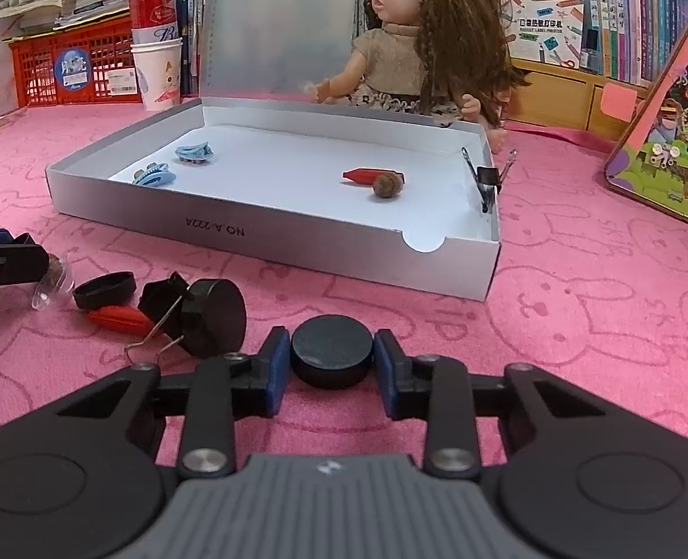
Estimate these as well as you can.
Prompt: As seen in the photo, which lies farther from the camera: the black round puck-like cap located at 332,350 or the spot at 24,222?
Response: spot at 24,222

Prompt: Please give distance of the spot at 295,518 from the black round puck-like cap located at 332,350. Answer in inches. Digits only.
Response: 4.0

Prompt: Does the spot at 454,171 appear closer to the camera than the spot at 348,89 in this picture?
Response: yep

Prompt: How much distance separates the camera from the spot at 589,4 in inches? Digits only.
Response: 15.8

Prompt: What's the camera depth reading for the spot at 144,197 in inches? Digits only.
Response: 9.0

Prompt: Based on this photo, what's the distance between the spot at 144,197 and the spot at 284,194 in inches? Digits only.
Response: 4.1

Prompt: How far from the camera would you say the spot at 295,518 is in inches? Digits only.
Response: 1.9

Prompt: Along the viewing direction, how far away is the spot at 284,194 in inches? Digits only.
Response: 11.8

